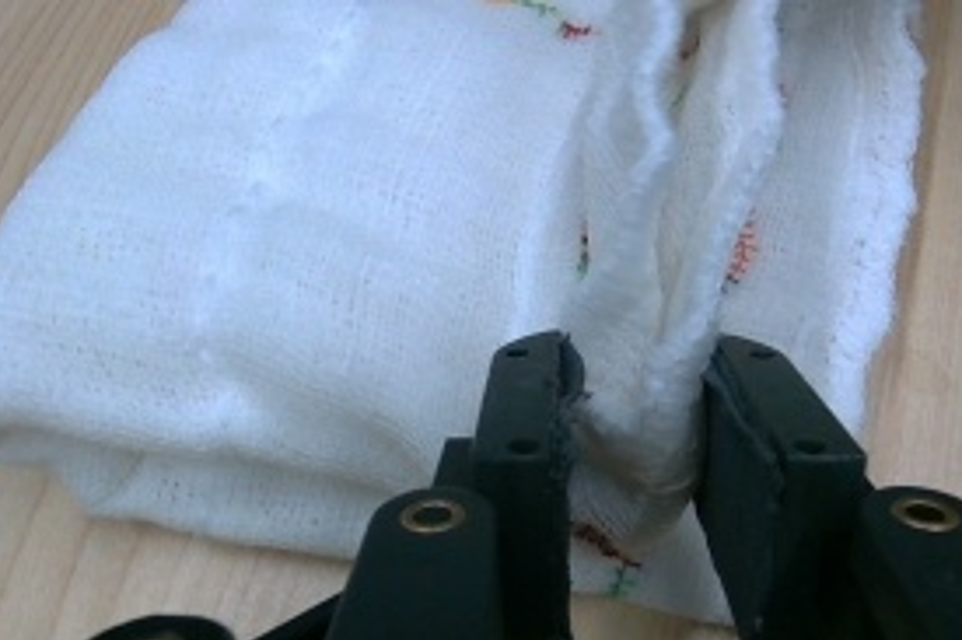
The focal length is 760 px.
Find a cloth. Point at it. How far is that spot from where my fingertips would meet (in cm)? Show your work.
Where the fingertips would meet: pixel (614, 387), depth: about 10.8 cm
Cloth: pixel (355, 187), depth: about 12.3 cm
Forward = object depth - fingertip depth = 12.3 - 10.8 = 1.5 cm
Right of the fingertips: about -4.1 cm
Down from the fingertips: about -3.3 cm
Straight-line distance = sqrt(forward^2 + right^2 + down^2) = sqrt(1.5^2 + (-4.1)^2 + (-3.3)^2) = 5.5 cm
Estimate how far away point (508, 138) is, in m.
0.127
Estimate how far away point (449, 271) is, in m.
0.119
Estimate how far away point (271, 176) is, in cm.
12.4
